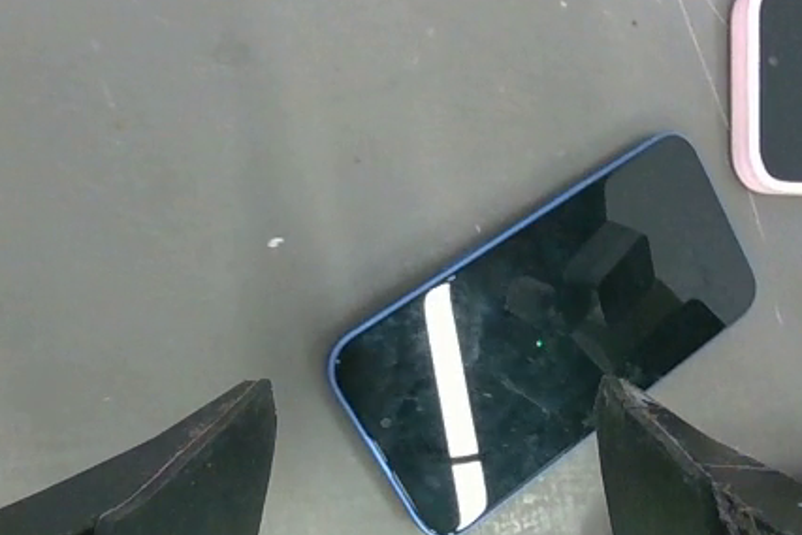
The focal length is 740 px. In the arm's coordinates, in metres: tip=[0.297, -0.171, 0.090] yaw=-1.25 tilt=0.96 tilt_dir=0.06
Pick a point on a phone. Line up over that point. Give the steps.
Phone: at (465, 383)
Going straight down, the gripper lands at: (358, 381)
Gap right in the picture ~ 0.033 m
Gap up in the picture ~ -0.002 m
Picture right, in the arm's axes = (cos(yaw), sin(yaw)) = (cos(-1.25), sin(-1.25)) = (0.315, -0.949)
Picture up, in the arm's axes = (-sin(yaw), cos(yaw)) = (0.949, 0.315)
Move = gap right * picture right + gap up * picture up = 0.033 * (0.315, -0.949) + (-0.002) * (0.949, 0.315) = (0.008, -0.032) m
Goal = tip + move = (0.297, -0.171) + (0.008, -0.032) = (0.305, -0.203) m
Distance to move = sqrt(0.008**2 + (-0.032)**2) = 0.033 m
Already lined up (within 0.02 m)? 0.033 >= 0.02, so no
